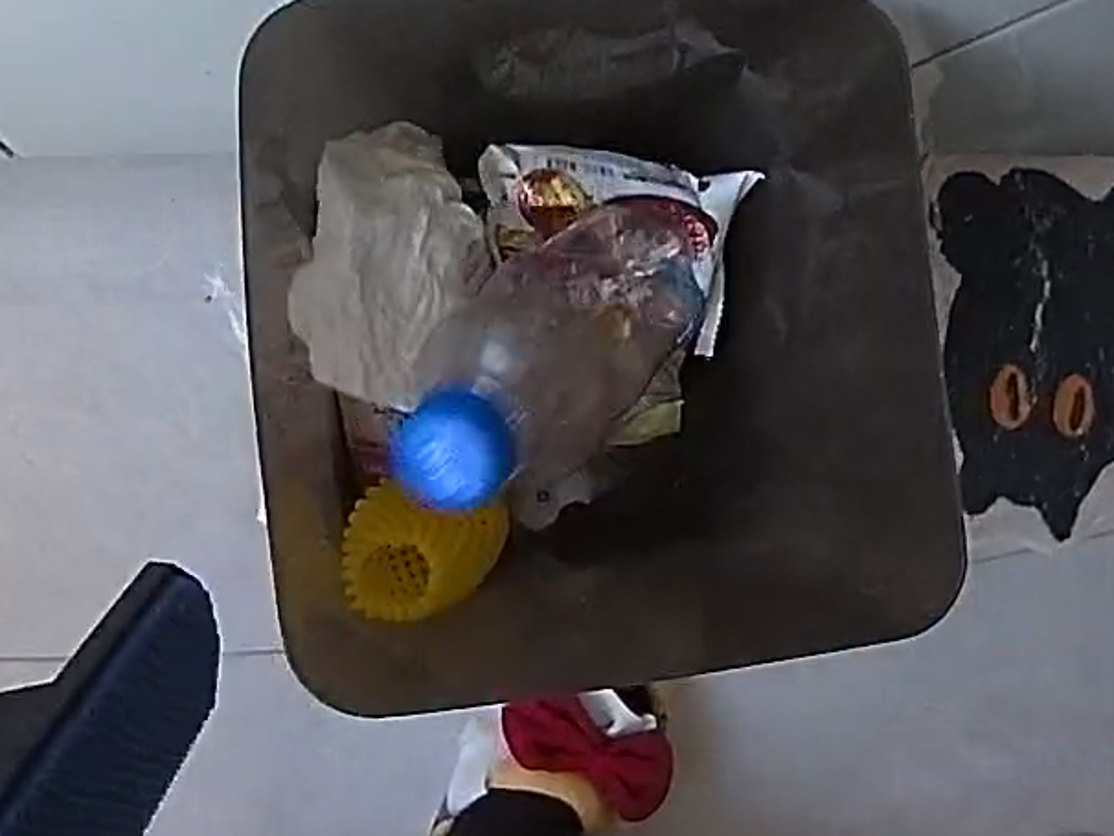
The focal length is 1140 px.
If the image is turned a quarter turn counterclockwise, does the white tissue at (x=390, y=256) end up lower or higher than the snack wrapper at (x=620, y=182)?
lower
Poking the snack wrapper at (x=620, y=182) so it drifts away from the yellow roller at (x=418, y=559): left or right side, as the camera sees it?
left
